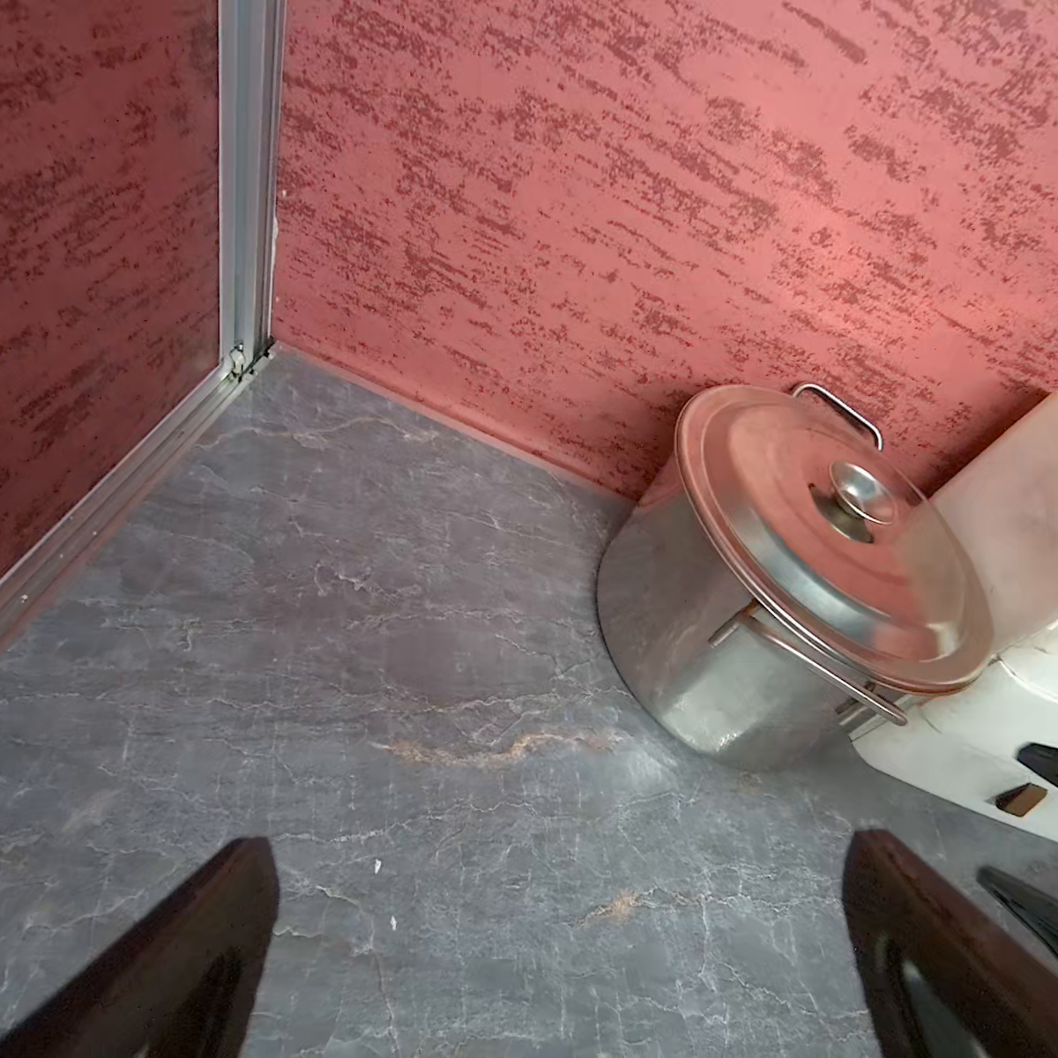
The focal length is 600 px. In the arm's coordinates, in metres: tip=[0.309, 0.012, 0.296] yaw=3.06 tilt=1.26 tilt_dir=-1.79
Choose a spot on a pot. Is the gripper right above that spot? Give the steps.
Pot: pixel (792, 607)
Spot straight below the gripper: (330, 1042)
Offset right in the picture ~ 0.205 m
Offset up in the picture ~ 0.186 m
Picture right, in the arm's axes = (cos(yaw), sin(yaw)) = (cos(3.06), sin(3.06)) = (-0.997, 0.082)
Picture up, in the arm's axes = (-sin(yaw), cos(yaw)) = (-0.082, -0.997)
Move = offset right * picture right + offset up * picture up = 0.205 * (-0.997, 0.082) + 0.186 * (-0.082, -0.997) = (-0.220, -0.169) m
Goal = tip + move = (0.309, 0.012) + (-0.220, -0.169) = (0.089, -0.157) m
Distance to move = sqrt((-0.220)**2 + (-0.169)**2) = 0.277 m
Lined up (within 0.02 m)? 0.277 >= 0.02, so no
